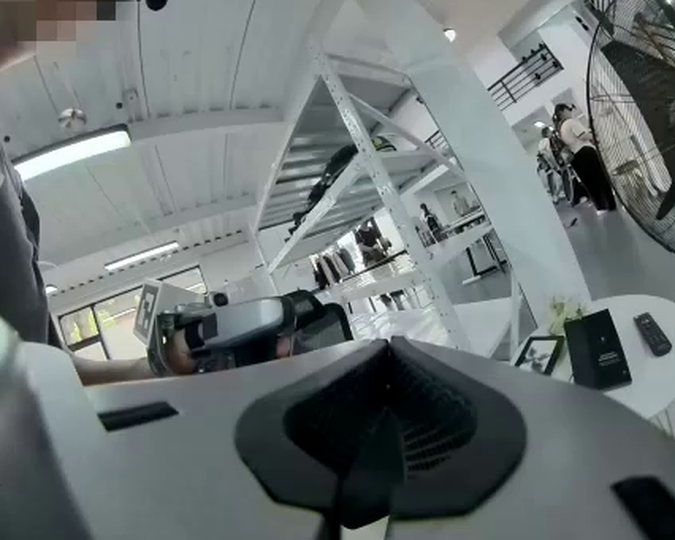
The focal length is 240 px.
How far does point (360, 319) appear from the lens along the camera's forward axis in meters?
2.305

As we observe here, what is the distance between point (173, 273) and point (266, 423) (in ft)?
19.183

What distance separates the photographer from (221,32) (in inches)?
46.84

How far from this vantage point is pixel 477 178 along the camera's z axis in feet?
2.732

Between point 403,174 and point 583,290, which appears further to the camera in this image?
point 403,174

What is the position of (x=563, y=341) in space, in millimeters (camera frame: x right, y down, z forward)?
(597, 232, 480)

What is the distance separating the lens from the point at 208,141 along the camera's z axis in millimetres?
2408

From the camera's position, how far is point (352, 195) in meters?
1.204

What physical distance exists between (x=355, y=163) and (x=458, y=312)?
104.5 centimetres

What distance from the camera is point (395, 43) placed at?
0.856 m

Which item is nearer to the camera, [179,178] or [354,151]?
[354,151]

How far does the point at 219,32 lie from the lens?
1.185 m

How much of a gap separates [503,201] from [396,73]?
2.828 feet

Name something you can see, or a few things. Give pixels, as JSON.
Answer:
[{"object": "telephone", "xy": [653, 334]}]

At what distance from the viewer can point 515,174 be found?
69.8cm

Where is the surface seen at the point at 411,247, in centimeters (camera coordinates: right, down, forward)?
(22.2, -6.4, 70.4)

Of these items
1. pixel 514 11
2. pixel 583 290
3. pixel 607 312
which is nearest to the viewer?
pixel 607 312

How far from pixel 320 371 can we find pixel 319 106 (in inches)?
47.22
